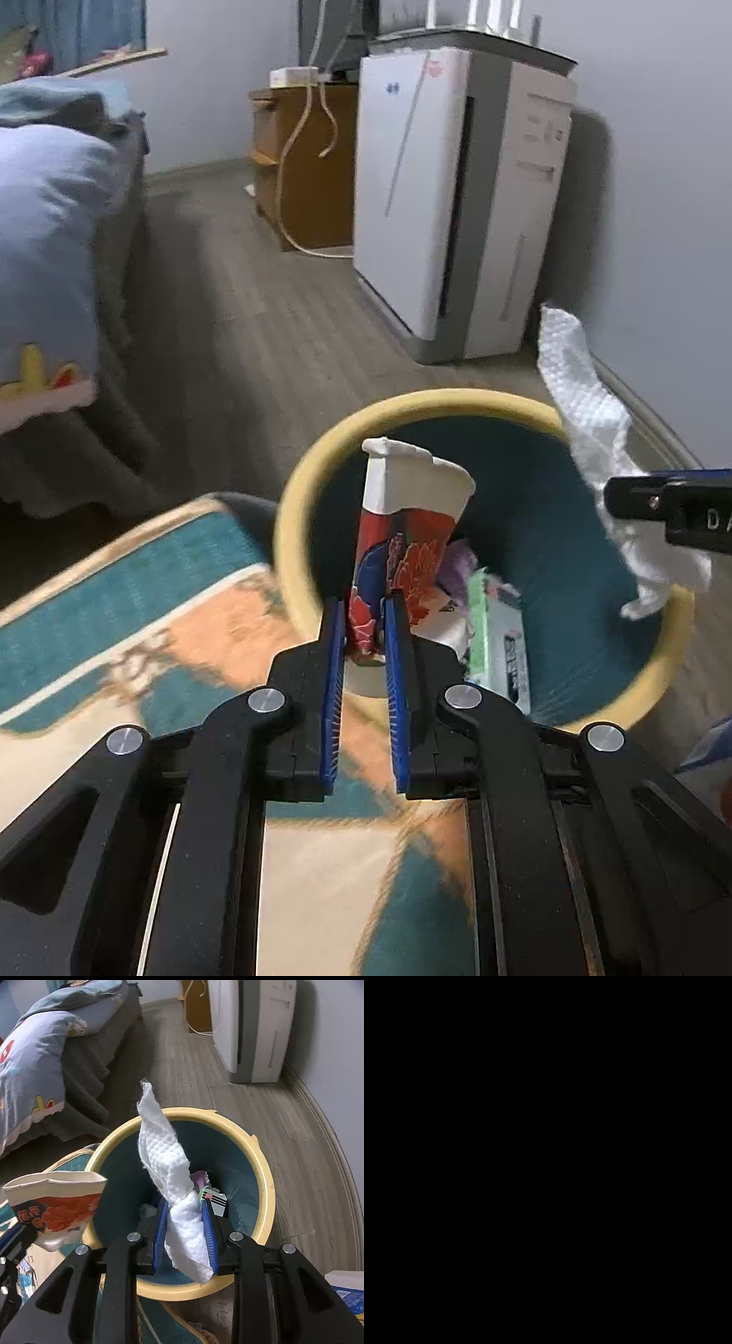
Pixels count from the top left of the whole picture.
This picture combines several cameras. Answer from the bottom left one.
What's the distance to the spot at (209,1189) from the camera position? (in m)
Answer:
0.360
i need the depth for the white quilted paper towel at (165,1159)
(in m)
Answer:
0.112
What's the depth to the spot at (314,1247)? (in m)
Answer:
0.332
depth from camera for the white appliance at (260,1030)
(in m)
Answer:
0.415
